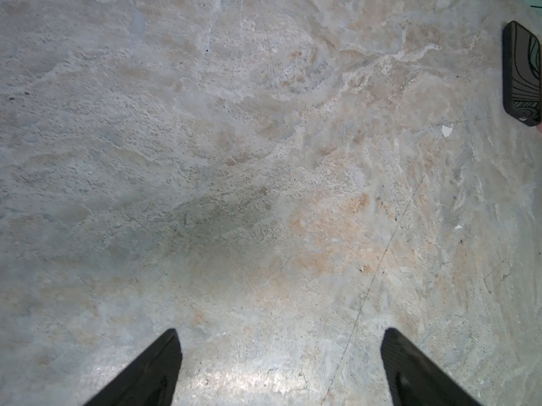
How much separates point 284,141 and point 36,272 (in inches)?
7.56

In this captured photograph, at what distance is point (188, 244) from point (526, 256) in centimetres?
42.5

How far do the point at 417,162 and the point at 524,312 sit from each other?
0.23 m

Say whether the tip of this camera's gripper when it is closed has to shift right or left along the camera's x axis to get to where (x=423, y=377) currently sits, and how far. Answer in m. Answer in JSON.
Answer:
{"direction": "right", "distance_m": 0.042}

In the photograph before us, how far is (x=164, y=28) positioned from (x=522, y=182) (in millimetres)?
475

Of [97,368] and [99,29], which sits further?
[99,29]

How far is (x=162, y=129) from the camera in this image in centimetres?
17.9

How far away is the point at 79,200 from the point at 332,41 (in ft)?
0.87

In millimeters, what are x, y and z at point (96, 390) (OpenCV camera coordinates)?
(-108, 109, 143)

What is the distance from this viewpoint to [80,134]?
16.3 cm

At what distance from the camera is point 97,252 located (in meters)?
0.15

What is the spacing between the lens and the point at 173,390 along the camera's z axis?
0.286ft

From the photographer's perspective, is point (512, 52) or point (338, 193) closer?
point (338, 193)

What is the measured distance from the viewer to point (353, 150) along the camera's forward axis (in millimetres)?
231

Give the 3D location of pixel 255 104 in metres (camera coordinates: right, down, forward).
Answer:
(-0.014, -0.082, 0.206)

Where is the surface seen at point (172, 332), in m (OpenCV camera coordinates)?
(-0.039, 0.049, 0.092)

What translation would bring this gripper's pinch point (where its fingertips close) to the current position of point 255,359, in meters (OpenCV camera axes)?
(-0.015, 0.059, 0.079)

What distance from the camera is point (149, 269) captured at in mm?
162

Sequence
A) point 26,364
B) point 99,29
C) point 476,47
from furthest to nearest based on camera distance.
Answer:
point 476,47
point 99,29
point 26,364

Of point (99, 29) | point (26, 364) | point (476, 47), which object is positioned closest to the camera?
point (26, 364)

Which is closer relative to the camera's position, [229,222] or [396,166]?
[229,222]

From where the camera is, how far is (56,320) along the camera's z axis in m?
0.14

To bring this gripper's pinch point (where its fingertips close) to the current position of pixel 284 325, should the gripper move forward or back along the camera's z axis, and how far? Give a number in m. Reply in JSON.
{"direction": "forward", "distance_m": 0.090}

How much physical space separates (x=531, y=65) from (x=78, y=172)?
0.60 metres

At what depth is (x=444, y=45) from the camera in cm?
30.3

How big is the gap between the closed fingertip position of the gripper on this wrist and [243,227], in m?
0.10

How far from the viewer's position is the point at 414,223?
0.788 ft
